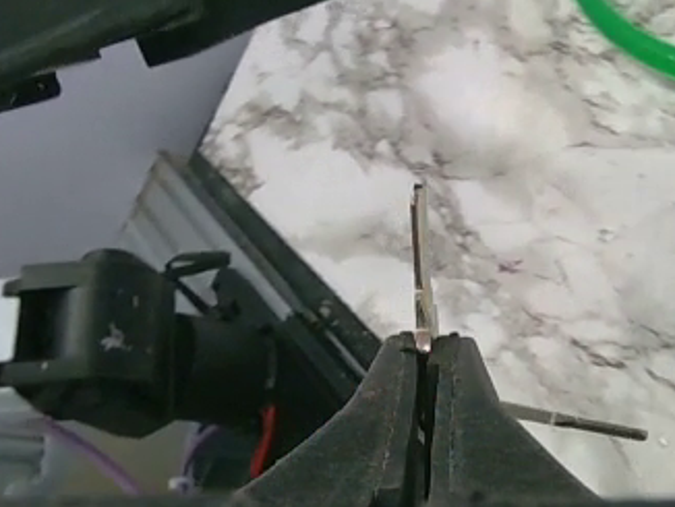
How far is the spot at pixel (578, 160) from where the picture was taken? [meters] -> 0.368 m
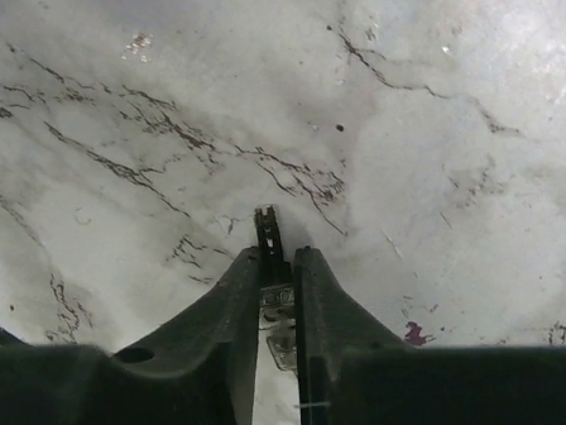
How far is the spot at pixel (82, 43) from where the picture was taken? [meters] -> 0.132 m
